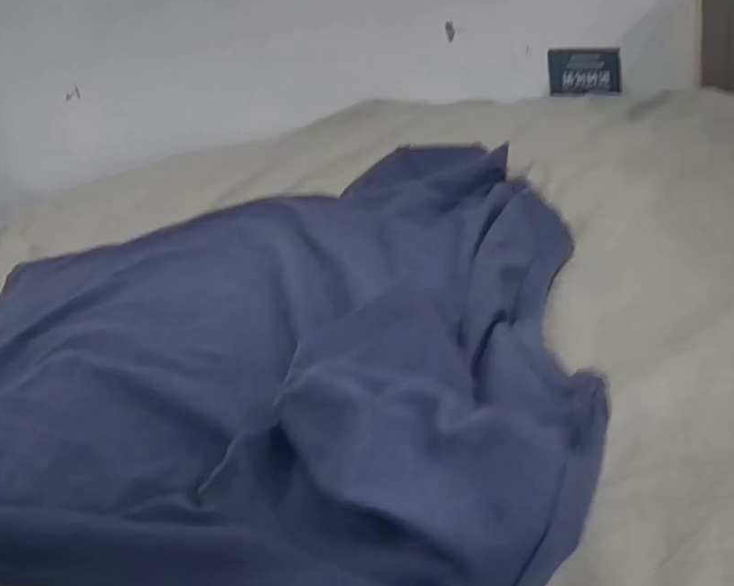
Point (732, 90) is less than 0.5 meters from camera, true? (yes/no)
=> no
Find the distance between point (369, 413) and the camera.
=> around 0.168 meters
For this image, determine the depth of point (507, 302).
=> around 0.293 meters
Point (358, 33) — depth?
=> around 1.123 meters
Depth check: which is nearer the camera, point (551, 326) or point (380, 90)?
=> point (551, 326)
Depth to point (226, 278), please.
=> around 0.433 meters
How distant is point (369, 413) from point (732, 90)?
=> around 1.088 meters
